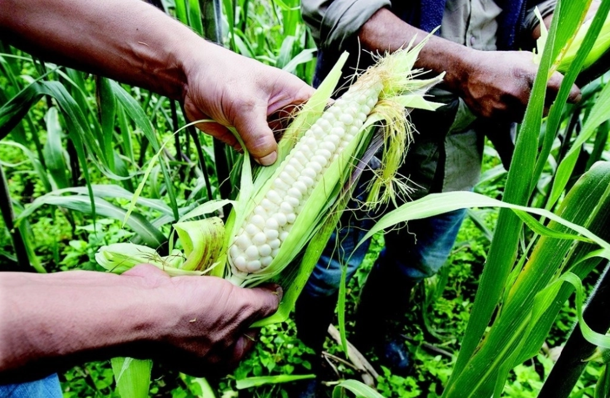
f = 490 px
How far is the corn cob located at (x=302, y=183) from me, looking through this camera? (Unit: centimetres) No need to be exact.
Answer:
35 centimetres
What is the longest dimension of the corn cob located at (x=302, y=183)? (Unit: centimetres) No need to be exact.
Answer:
25 centimetres
